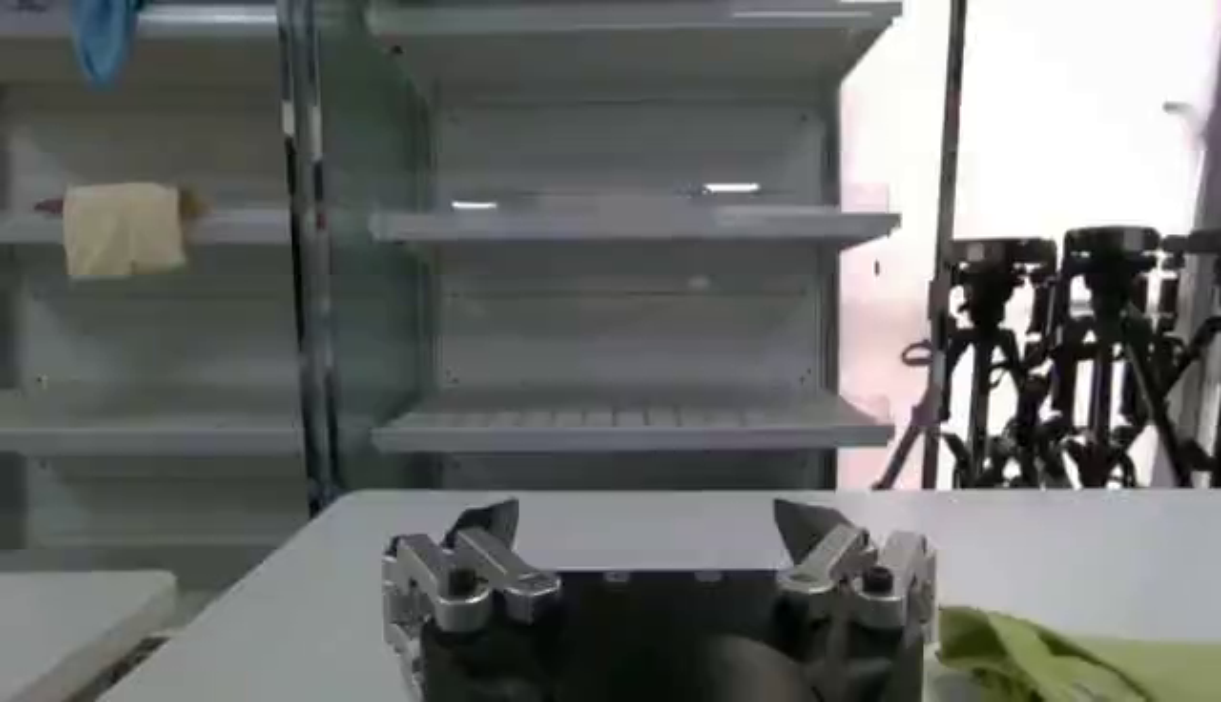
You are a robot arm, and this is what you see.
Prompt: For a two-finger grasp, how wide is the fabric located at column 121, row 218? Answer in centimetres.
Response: 18.6 cm

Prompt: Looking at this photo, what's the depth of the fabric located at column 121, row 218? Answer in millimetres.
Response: 1037 mm

